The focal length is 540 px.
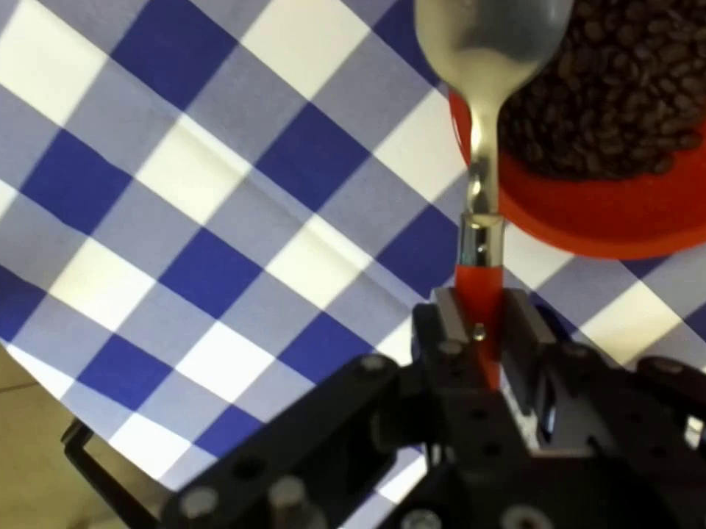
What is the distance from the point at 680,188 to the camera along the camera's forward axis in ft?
0.806

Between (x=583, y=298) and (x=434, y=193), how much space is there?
0.112 metres

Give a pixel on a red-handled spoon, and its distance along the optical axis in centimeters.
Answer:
(485, 169), 15.3 centimeters

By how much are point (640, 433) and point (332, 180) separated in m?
0.211

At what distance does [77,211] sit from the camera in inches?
11.30

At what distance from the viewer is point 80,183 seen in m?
0.281

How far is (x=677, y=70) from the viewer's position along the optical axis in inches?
9.16

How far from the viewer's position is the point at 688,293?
31.0cm

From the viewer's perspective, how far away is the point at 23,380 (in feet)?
4.375

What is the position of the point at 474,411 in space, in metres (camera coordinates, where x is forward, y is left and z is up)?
(0.098, -0.022, -0.027)

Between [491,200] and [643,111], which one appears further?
[643,111]

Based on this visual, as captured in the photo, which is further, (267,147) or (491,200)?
(267,147)

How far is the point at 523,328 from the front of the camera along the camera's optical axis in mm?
143

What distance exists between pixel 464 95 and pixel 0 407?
1566 millimetres

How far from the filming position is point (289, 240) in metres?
0.295

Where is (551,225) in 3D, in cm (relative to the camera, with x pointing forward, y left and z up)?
(23.2, -8.7, 1.7)

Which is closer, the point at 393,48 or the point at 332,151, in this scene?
the point at 393,48

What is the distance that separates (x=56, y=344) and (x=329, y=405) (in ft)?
0.900
